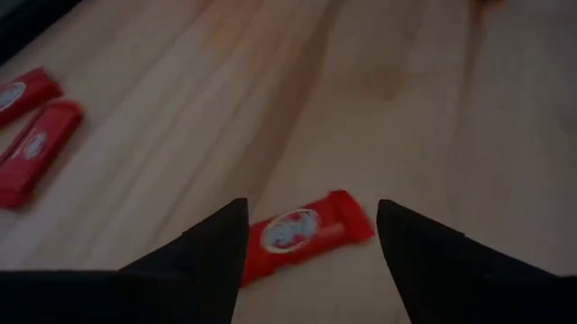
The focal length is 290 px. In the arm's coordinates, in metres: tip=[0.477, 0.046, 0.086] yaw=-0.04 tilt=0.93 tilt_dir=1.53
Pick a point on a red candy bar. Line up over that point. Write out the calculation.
Red candy bar: at (325, 225)
Going straight down, the gripper lands at: (309, 266)
Offset right in the picture ≈ 0.010 m
Offset up in the picture ≈ 0.020 m
Picture right, in the arm's axes = (cos(yaw), sin(yaw)) = (cos(-0.04), sin(-0.04)) = (0.999, -0.040)
Picture up, in the arm's axes = (-sin(yaw), cos(yaw)) = (0.040, 0.999)
Move = offset right × picture right + offset up × picture up = 0.010 × (0.999, -0.040) + 0.020 × (0.040, 0.999) = (0.011, 0.020) m
Target = tip + move = (0.477, 0.046) + (0.011, 0.020) = (0.488, 0.066) m
Length of the move = √(0.011² + 0.020²) = 0.023 m
Lined up before moving (within 0.02 m)? 0.023 ≥ 0.02, so no
